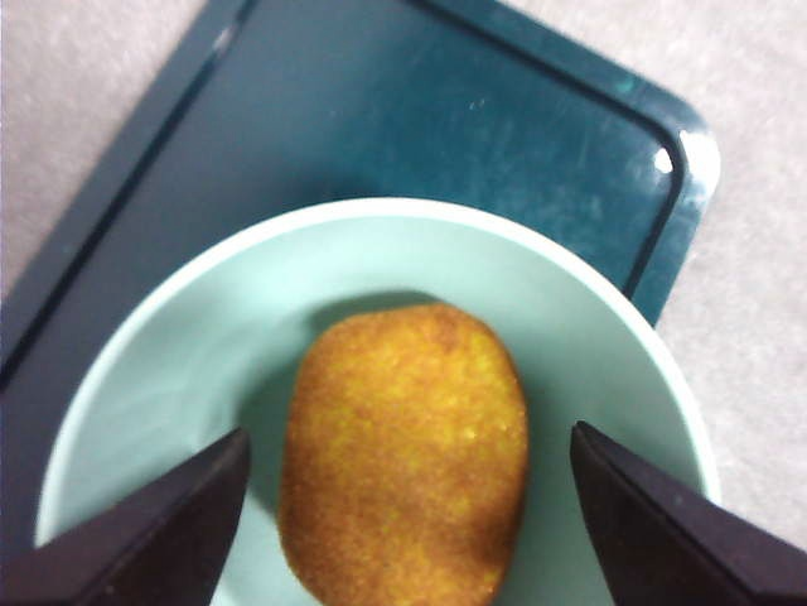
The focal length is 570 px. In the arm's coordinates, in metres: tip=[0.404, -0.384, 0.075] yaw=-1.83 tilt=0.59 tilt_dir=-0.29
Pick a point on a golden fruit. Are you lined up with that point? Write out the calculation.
Golden fruit: at (404, 453)
Where the gripper would land: (417, 441)
Gap right in the image ≈ -0.003 m
Gap up in the image ≈ -0.003 m
Image right, in the arm's axes = (cos(yaw), sin(yaw)) = (cos(-1.83), sin(-1.83)) = (-0.256, -0.967)
Image up, in the arm's axes = (-sin(yaw), cos(yaw)) = (0.967, -0.256)
Move = gap right · image right + gap up · image up = -0.003 · (-0.256, -0.967) + (-0.003) · (0.967, -0.256) = (-0.002, 0.004) m
New position = tip + move = (0.404, -0.384) + (-0.002, 0.004) = (0.402, -0.380) m
Distance to move = √((-0.002)² + 0.004²) = 0.004 m
Lined up (within 0.02 m)? 0.004 < 0.02, so yes
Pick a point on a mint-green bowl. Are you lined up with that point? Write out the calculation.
Mint-green bowl: at (188, 368)
Where the gripper would land: (417, 441)
Gap right in the image ≈ -0.049 m
Gap up in the image ≈ 0.015 m
Image right, in the arm's axes = (cos(yaw), sin(yaw)) = (cos(-1.83), sin(-1.83)) = (-0.256, -0.967)
Image up, in the arm's axes = (-sin(yaw), cos(yaw)) = (0.967, -0.256)
Move = gap right · image right + gap up · image up = -0.049 · (-0.256, -0.967) + 0.015 · (0.967, -0.256) = (0.027, 0.044) m
New position = tip + move = (0.404, -0.384) + (0.027, 0.044) = (0.431, -0.340) m
Distance to move = √(0.027² + 0.044²) = 0.052 m
Lined up (within 0.02 m)? 0.052 ≥ 0.02, so no
